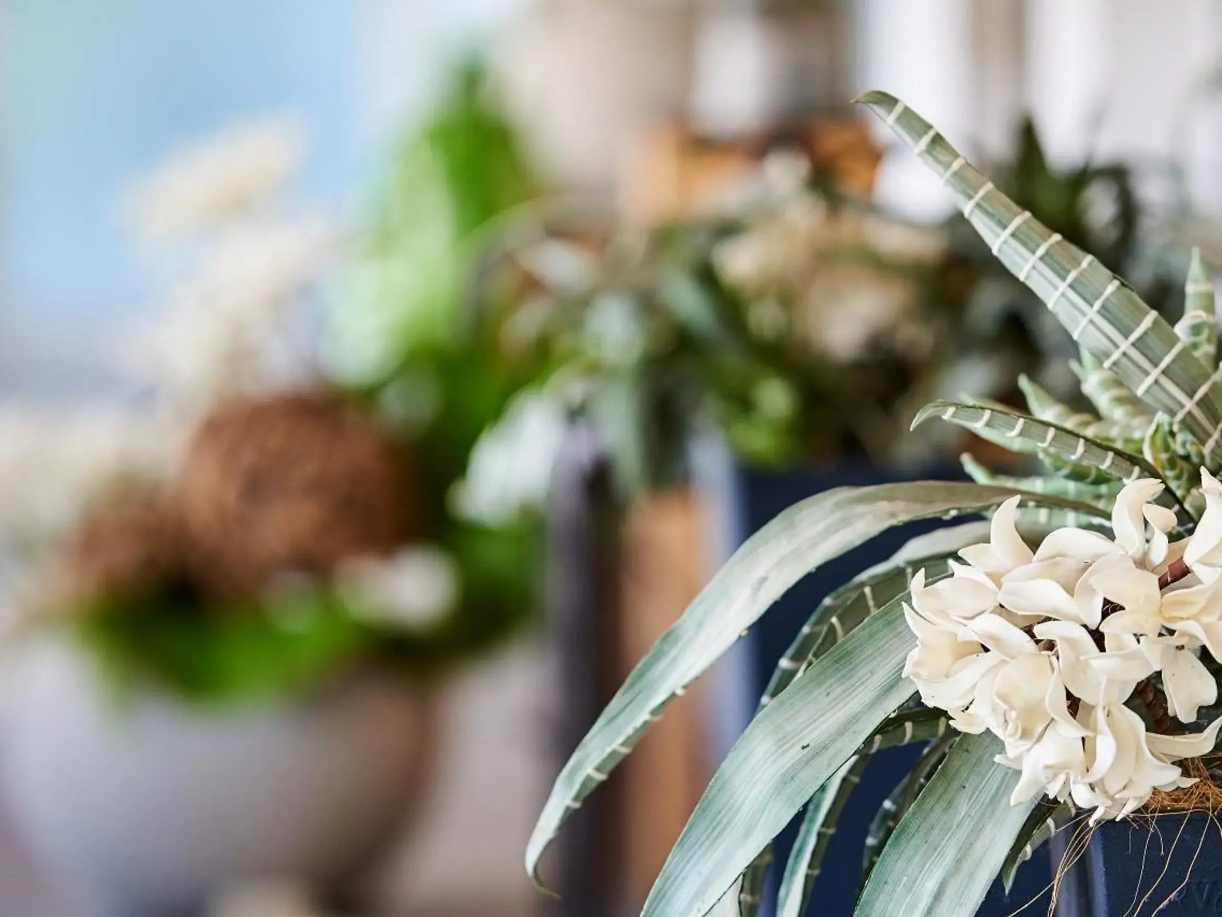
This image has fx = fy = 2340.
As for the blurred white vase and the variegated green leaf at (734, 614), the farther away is the blurred white vase.
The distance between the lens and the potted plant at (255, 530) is 1.66 m.
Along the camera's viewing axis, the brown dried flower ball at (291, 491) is 1.64 m out.
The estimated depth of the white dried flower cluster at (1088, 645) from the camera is 0.68 m.
